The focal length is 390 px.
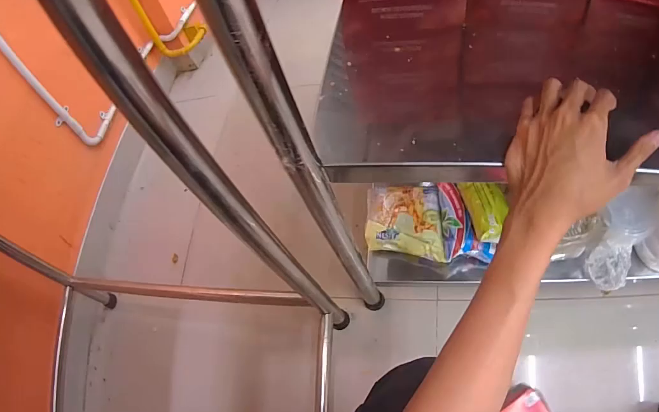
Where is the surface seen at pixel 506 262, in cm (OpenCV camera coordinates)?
(13.0, 4.2, 26.9)

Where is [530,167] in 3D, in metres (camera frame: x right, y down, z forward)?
(0.157, -0.033, 0.281)

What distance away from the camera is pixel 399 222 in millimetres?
635

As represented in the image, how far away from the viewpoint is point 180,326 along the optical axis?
0.838 metres

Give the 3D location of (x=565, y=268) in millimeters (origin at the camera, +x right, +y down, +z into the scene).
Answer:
(417, 110, 603)

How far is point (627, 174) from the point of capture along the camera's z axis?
0.803 ft

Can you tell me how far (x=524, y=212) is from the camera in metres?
0.271

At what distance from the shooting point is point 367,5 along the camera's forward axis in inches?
18.73

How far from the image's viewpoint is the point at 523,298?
0.838 ft

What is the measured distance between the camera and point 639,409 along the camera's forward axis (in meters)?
0.543

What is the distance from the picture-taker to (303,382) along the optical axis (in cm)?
73.9

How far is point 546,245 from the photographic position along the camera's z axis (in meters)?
0.257
